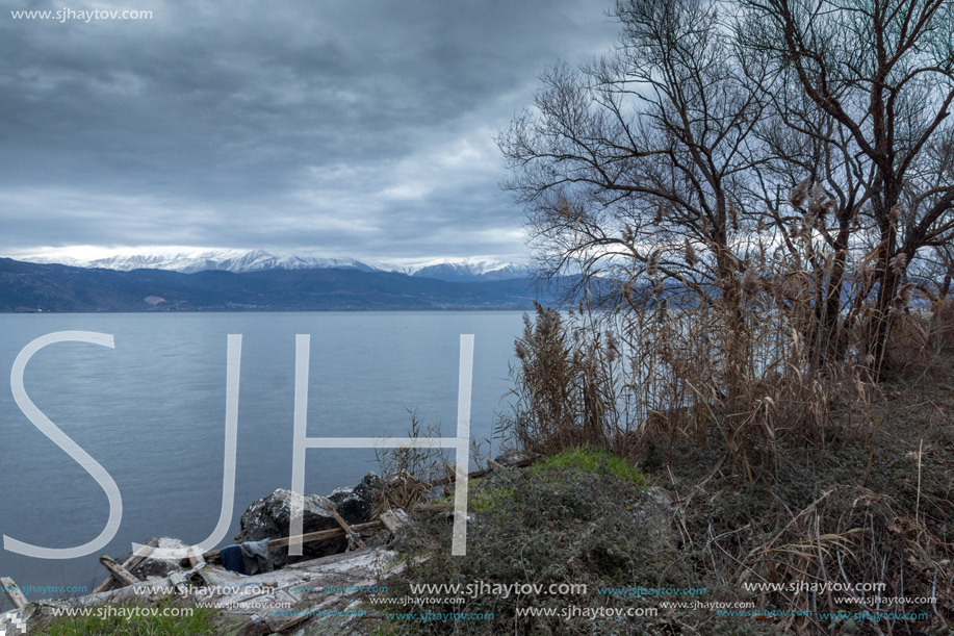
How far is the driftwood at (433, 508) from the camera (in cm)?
482.8
